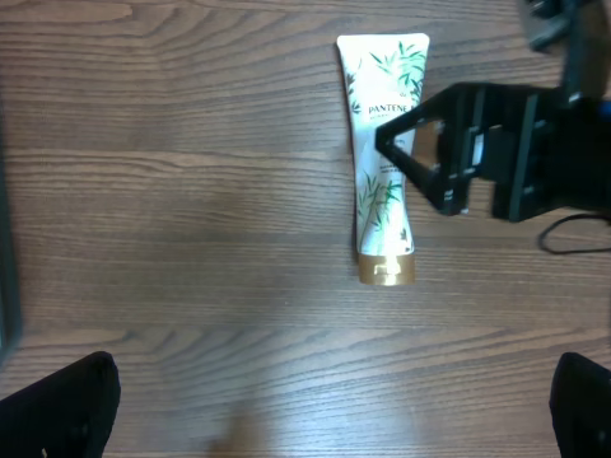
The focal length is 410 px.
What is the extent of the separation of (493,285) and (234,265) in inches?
9.67

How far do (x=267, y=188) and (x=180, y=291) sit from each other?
0.407 ft

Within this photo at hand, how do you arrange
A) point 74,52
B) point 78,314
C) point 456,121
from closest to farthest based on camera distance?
point 456,121, point 74,52, point 78,314

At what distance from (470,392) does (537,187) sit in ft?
0.899

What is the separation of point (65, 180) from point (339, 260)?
25.2 centimetres

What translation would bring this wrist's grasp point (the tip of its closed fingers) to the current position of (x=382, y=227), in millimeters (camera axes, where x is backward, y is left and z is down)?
(-240, -59, -36)

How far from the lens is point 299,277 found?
1.260ft

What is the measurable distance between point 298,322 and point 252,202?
0.119 meters

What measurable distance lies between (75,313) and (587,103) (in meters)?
0.420

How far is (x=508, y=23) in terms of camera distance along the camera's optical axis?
361 mm

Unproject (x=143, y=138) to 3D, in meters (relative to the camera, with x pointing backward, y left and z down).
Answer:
(-0.368, 0.141, -0.080)

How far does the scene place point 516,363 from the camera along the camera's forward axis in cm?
39.7

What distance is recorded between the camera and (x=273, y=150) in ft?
1.216

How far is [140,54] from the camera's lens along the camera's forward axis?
36.0 centimetres

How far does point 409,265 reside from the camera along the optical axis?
0.341 meters

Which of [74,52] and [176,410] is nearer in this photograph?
[74,52]

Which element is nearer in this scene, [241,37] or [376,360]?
[241,37]

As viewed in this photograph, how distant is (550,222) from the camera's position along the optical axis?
38.1cm

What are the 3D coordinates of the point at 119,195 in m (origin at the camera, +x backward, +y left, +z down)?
(-0.373, 0.164, -0.030)

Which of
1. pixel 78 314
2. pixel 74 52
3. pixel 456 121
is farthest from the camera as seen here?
pixel 78 314

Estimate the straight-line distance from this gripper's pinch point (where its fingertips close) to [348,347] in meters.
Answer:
0.310

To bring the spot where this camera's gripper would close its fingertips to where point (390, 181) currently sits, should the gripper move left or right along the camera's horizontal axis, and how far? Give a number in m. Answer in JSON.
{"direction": "right", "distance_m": 0.065}

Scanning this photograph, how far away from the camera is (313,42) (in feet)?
1.185

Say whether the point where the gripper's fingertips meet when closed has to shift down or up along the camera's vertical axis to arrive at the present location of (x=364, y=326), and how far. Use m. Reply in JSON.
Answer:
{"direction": "down", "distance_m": 0.058}

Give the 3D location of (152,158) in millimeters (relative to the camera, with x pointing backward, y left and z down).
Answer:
(-370, 134, -62)

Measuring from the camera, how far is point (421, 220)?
38.0 centimetres

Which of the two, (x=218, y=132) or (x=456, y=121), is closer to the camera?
(x=456, y=121)
